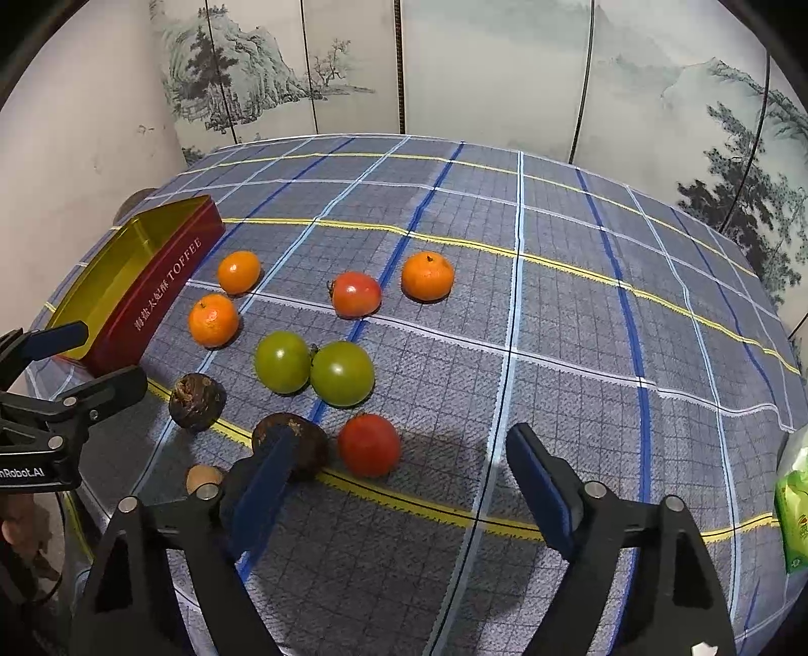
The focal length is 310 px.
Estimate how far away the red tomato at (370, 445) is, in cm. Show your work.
Real size: about 3.1 cm
Opposite edges: (337, 445), (400, 445)
Size in pixels = 400 - 337 = 63 px
Distance = focal length * real size / size in pixels = 310 * 3.1 / 63 = 15.3 cm
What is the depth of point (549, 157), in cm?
68.3
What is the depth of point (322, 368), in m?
0.159
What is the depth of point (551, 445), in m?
0.158
